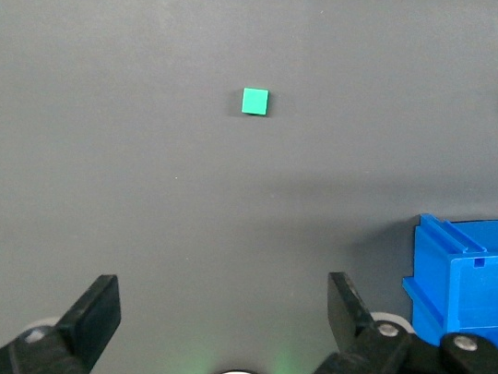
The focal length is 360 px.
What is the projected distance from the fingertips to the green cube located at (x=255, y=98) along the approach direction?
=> 14.7 inches
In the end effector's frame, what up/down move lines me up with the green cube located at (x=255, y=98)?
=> 4.8 inches up
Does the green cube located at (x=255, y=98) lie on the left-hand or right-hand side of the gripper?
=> right
